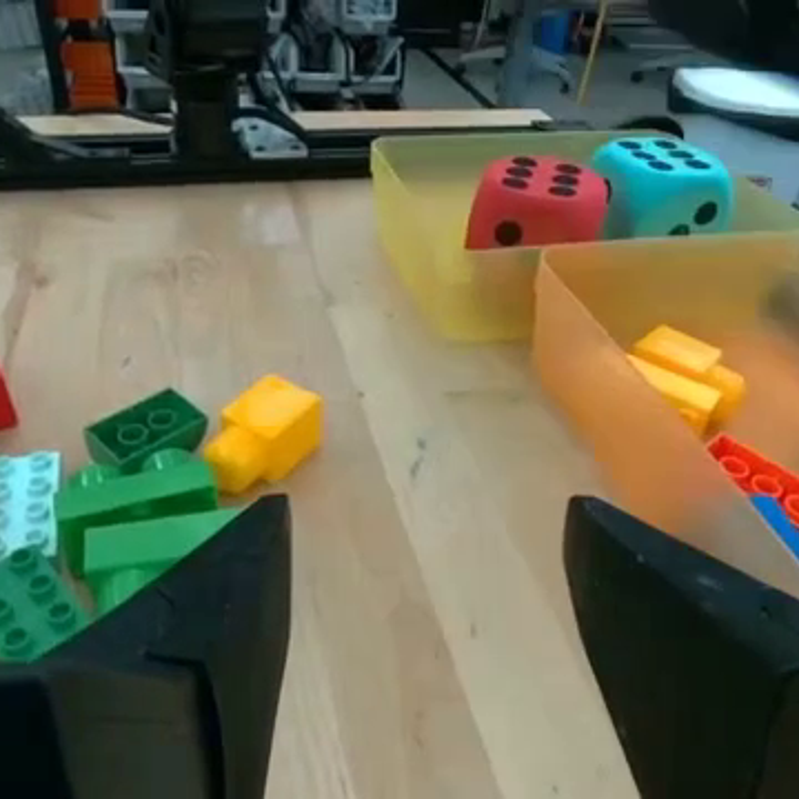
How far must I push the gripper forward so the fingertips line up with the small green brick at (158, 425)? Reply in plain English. 22.1cm from the fingertips.
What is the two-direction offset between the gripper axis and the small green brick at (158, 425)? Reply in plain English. Go 11.1cm left and 7.5cm down.
